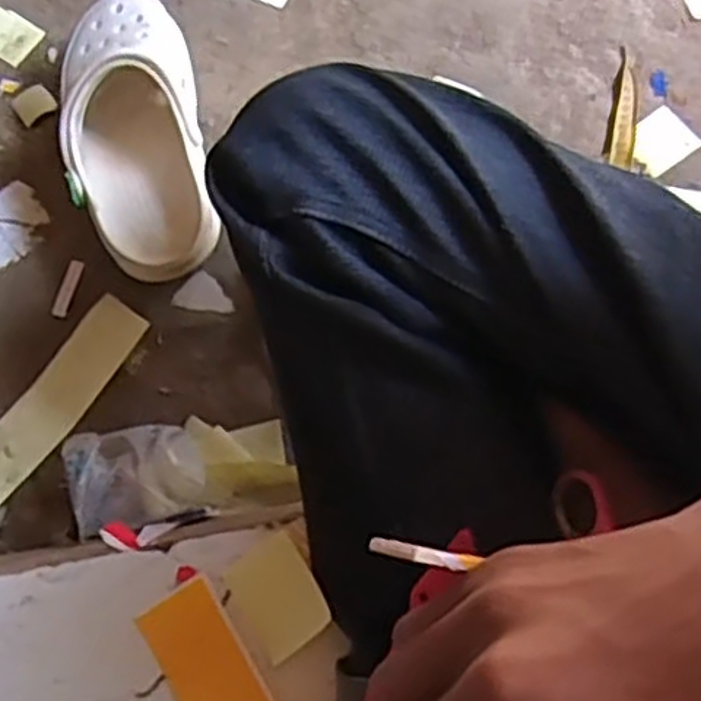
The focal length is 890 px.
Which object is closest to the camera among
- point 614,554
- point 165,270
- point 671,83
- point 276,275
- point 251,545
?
point 614,554

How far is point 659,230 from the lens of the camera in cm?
41.0

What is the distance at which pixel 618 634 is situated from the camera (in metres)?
0.219

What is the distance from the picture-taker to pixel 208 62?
70.2cm

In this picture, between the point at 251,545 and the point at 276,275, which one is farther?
the point at 251,545

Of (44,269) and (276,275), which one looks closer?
(276,275)

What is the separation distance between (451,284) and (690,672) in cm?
23.4

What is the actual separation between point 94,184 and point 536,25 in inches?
14.50

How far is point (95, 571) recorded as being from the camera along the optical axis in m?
0.494

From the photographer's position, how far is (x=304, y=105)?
43.5 centimetres

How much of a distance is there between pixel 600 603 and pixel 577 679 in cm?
2.1

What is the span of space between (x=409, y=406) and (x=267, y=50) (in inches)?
15.55

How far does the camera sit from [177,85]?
2.189 ft

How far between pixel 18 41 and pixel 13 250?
22.0 centimetres

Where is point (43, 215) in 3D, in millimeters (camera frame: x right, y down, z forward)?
(-236, -105, 683)

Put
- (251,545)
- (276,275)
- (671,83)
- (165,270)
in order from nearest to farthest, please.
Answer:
(276,275)
(251,545)
(165,270)
(671,83)

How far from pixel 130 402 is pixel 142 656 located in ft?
0.658

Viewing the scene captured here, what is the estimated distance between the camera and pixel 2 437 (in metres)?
0.628

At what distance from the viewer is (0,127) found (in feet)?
2.408

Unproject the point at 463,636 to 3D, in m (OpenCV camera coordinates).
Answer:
(0.029, 0.073, 0.234)

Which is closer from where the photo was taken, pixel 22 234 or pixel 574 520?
pixel 574 520

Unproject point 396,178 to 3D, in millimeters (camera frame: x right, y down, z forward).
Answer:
(22, -82, 420)

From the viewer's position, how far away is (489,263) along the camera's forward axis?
1.350ft
